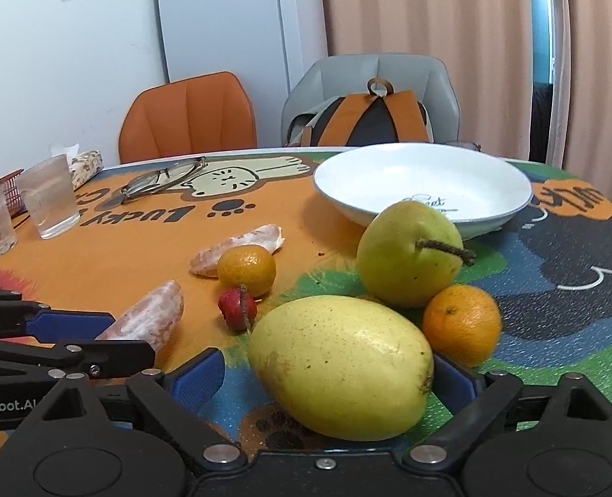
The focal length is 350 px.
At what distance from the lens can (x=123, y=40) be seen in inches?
37.35

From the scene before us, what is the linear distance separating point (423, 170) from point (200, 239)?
24.9 cm

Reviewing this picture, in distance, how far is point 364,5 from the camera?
49.18 inches

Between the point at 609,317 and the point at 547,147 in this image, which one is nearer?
the point at 609,317

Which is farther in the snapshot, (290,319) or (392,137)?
(392,137)

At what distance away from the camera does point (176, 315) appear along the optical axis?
0.187m

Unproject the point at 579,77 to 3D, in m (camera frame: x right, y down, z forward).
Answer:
(1.158, -0.767, 1.041)

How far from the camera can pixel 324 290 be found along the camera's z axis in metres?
0.239

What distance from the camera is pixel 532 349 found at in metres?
0.165

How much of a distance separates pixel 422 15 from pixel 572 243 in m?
1.391

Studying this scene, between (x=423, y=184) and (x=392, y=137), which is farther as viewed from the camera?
(x=392, y=137)

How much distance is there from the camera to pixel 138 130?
1.045 m

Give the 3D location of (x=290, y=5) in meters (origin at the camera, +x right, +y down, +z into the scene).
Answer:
(-0.060, -0.792, 0.947)

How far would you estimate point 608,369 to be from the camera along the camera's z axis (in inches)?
5.40

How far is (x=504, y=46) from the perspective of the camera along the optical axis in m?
1.135

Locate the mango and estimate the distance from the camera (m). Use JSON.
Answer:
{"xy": [339, 362], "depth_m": 0.115}

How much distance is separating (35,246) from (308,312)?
46.1 cm

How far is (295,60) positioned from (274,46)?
0.297 feet
